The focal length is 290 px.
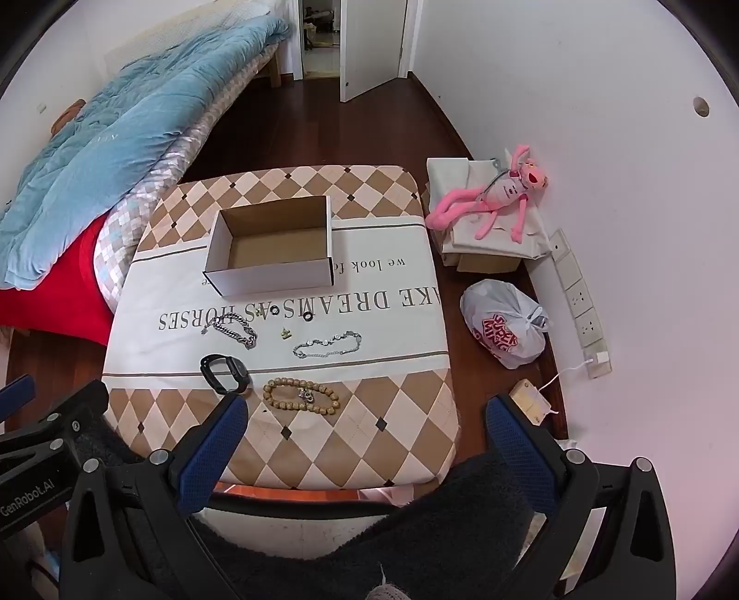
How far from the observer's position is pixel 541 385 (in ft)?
2.645

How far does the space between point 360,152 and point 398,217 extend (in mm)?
1001

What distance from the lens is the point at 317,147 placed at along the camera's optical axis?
1.258m

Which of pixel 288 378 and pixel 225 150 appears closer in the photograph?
pixel 288 378

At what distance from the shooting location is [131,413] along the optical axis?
1.023 feet

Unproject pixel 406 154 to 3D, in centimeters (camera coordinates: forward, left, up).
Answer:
(126.8, -19.6, 80.6)

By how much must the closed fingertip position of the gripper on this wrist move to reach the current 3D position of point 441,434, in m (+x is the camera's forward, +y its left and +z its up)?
(0.210, -0.096, -0.120)

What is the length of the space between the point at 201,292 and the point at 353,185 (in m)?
0.338

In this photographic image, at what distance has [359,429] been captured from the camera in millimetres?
338

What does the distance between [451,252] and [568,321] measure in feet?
1.378

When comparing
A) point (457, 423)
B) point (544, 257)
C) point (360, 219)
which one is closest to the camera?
point (457, 423)

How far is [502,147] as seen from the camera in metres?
0.888

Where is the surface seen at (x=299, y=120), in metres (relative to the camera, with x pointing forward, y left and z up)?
(1.381, 0.401, 1.157)

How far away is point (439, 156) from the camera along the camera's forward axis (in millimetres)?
1281

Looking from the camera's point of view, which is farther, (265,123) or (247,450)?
(265,123)

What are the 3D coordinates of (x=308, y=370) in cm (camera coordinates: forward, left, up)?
(36.6, 7.8, -7.4)

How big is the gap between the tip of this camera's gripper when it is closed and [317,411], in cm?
23.9

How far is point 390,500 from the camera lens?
34.6cm

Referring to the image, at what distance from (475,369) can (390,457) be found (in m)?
0.596

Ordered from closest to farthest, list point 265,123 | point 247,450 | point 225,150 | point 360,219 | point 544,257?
point 247,450, point 360,219, point 544,257, point 225,150, point 265,123

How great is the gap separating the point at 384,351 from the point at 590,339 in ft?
2.055

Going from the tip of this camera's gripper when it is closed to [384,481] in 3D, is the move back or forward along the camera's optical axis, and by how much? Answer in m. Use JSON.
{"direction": "forward", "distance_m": 0.184}

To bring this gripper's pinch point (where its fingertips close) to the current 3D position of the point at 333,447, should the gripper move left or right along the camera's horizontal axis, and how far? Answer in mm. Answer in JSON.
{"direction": "left", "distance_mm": 44}

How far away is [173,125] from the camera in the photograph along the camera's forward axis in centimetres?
50.3

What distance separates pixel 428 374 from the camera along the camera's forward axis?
0.371 meters

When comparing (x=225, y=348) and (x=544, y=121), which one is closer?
(x=225, y=348)

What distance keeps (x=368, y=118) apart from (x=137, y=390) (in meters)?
1.714
